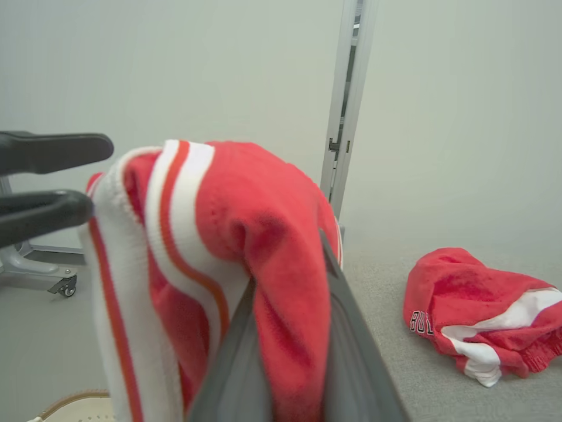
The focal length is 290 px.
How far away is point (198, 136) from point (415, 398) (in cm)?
76.4

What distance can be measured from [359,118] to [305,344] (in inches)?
31.99

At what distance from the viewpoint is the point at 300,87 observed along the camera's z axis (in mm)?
768

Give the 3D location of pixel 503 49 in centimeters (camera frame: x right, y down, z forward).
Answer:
(58.3, -42.4, 71.7)

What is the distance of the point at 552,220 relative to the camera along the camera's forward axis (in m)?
0.890

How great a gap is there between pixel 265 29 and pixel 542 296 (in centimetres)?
76.6

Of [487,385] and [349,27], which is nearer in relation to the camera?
[487,385]

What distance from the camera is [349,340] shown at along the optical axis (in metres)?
0.061

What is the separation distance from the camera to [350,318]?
6.6cm

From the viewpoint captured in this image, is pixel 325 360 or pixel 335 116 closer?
pixel 325 360

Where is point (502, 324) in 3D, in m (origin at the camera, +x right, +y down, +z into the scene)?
(0.229, 0.117, 0.285)

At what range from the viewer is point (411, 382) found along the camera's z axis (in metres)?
0.293

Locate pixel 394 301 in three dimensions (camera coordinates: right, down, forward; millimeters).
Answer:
(160, 128, 401)

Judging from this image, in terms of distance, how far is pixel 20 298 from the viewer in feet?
2.740

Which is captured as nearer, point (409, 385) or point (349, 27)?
point (409, 385)

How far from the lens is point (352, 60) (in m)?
0.747

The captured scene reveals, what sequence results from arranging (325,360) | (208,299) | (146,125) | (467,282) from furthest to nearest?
1. (146,125)
2. (467,282)
3. (208,299)
4. (325,360)

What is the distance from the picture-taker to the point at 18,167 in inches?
4.48

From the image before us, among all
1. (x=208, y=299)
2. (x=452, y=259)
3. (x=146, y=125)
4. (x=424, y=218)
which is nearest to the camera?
(x=208, y=299)

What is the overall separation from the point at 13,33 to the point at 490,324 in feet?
3.802

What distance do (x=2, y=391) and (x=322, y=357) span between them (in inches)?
34.15

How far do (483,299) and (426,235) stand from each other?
65.6cm

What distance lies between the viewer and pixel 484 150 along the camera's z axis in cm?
81.5
